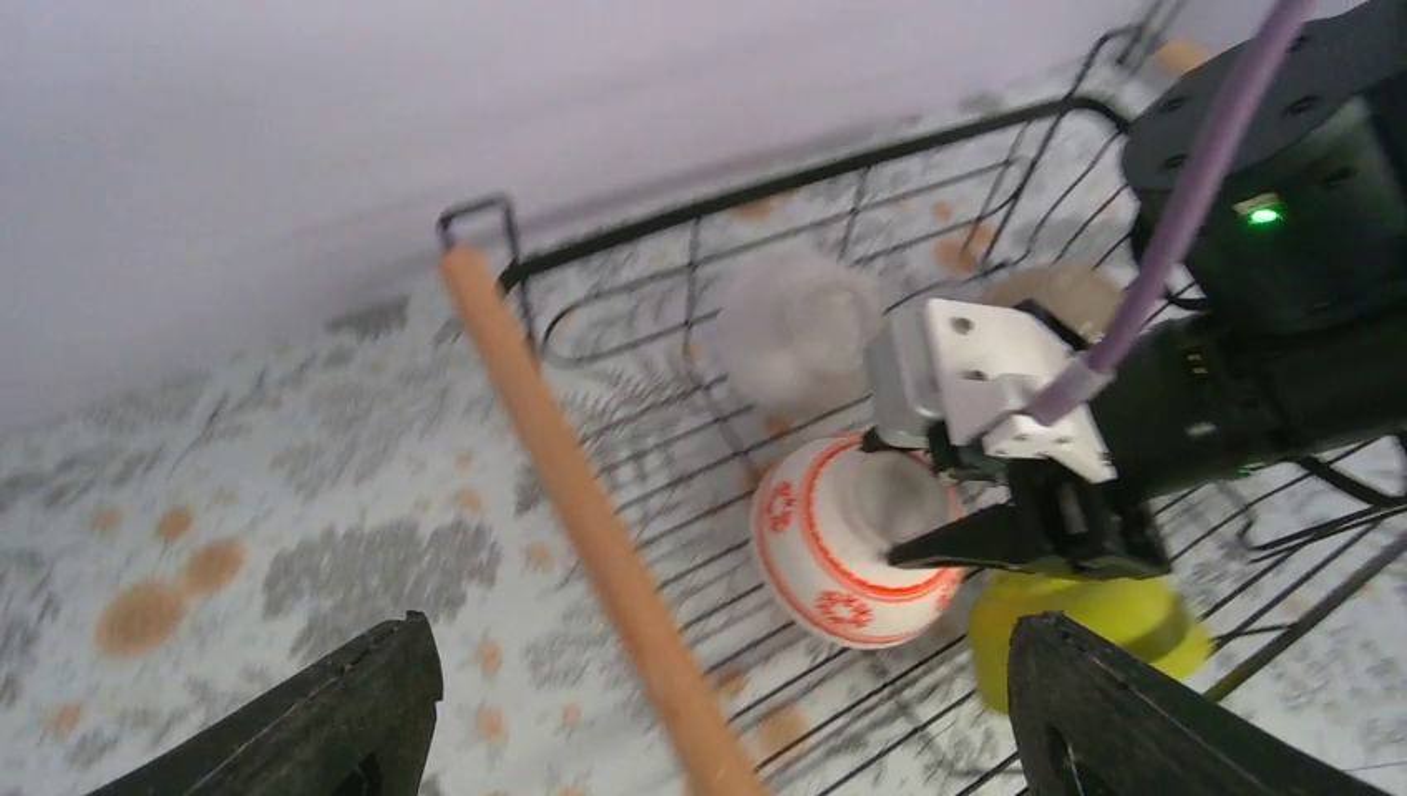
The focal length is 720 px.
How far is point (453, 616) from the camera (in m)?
0.404
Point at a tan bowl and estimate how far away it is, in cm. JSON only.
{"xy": [1062, 291], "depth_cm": 46.3}
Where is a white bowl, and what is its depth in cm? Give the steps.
Pixel: (797, 324)
Edge pixels: (760, 412), (827, 254)
Span in pixels = √((827 − 760)² + (412 − 254)²) = 172 px
True span ≈ 10.8 cm
Distance from the camera = focal length × true span / span in pixels = 720 × 10.8 / 172 = 45.2 cm
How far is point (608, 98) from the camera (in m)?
0.471
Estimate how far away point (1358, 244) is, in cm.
17.7
